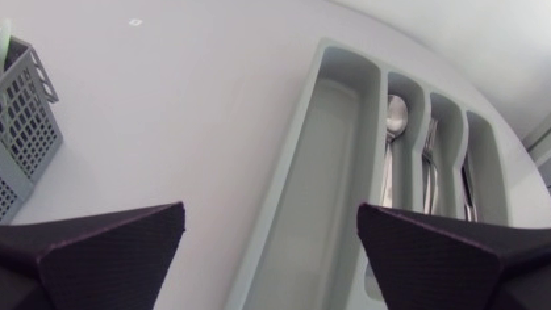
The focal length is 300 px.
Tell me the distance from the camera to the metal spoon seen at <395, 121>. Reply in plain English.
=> The metal spoon seen at <395, 121> has a depth from the camera of 34.6 centimetres.
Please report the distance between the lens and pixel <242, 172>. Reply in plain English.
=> The estimated depth of pixel <242, 172> from the camera is 28.5 centimetres.
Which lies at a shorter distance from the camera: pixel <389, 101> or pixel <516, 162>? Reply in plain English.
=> Weighing pixel <389, 101> against pixel <516, 162> for camera distance, the nearer is pixel <389, 101>.
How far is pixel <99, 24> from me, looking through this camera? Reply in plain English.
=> Along the camera's viewing axis, pixel <99, 24> is 35.9 centimetres out.
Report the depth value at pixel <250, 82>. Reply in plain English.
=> Measured from the camera, pixel <250, 82> is 35.8 centimetres away.
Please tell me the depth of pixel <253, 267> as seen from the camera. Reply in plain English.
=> As far as I can tell, pixel <253, 267> is 19.7 centimetres from the camera.
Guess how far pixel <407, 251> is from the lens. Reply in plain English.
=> Relative to the camera, pixel <407, 251> sits at a depth of 7.8 centimetres.
